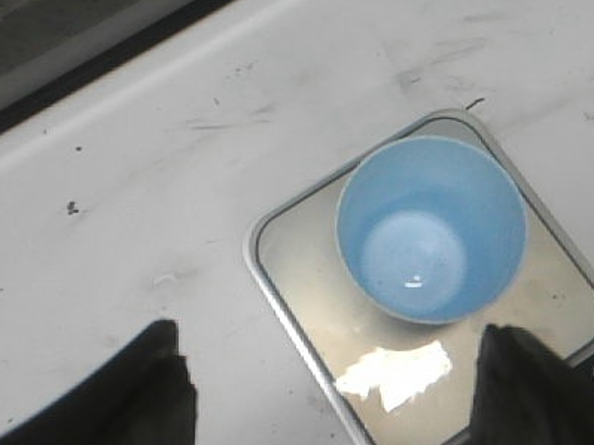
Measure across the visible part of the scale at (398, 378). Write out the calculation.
Physical size ≈ 14.1 cm
Edge pixels: (335, 410), (580, 256)
Size in the image = sqrt((580 - 335)^2 + (410 - 256)^2) = 289 px
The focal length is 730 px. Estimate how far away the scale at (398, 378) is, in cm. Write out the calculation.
Distance = focal length * physical size / size in the image = 730 * 14.1 / 289 = 35.6 cm
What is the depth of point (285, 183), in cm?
41.1
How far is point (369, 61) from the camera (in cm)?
43.2
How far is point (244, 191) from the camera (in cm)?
41.1
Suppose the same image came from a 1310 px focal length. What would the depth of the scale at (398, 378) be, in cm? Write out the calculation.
Distance = focal length * physical size / size in the image = 1310 * 14.1 / 289 = 63.9 cm
